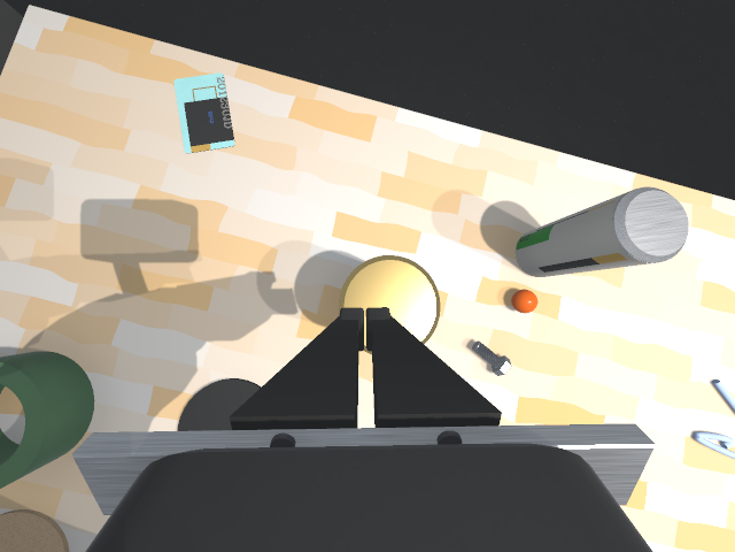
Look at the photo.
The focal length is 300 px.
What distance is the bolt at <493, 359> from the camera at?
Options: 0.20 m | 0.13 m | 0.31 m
0.31 m

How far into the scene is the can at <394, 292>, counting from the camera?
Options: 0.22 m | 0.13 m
0.22 m

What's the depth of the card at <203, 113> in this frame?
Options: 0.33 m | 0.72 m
0.33 m

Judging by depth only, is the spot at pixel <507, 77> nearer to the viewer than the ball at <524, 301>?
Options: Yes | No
No

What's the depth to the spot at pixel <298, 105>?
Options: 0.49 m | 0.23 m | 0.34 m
0.34 m

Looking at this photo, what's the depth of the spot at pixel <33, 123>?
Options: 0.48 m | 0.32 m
0.32 m

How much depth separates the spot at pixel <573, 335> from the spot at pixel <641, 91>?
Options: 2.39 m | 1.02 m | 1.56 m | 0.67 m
1.02 m

